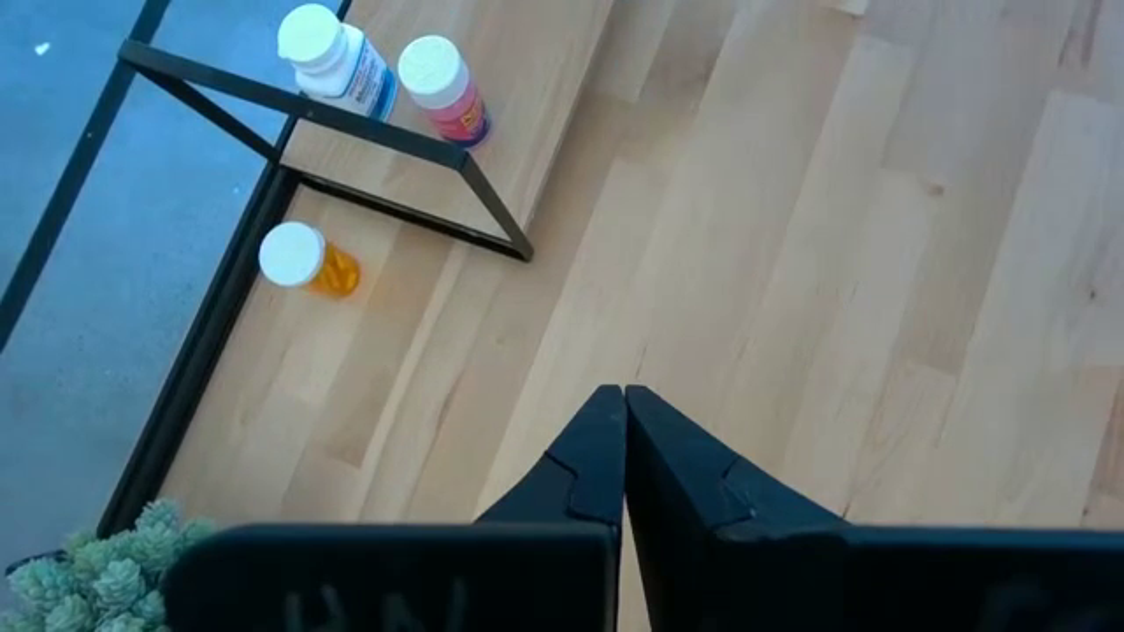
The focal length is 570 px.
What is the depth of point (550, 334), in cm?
42.7
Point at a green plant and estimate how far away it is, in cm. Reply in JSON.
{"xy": [88, 588], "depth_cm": 31.3}
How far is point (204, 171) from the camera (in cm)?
137.7
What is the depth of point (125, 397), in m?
1.291
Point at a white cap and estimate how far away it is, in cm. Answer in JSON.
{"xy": [290, 253], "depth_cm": 39.4}
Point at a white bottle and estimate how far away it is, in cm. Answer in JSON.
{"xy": [345, 78], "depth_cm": 35.7}
